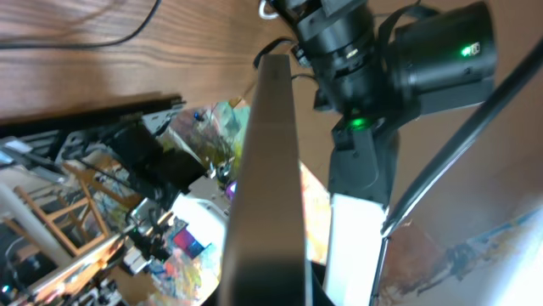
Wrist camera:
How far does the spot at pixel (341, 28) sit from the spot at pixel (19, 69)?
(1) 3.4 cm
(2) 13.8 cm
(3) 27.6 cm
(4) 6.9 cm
(3) 27.6 cm
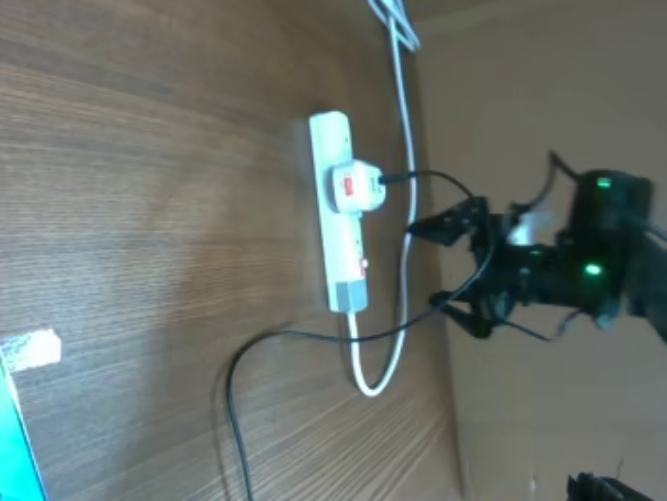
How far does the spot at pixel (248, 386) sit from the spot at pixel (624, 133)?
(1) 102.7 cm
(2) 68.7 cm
(2) 68.7 cm
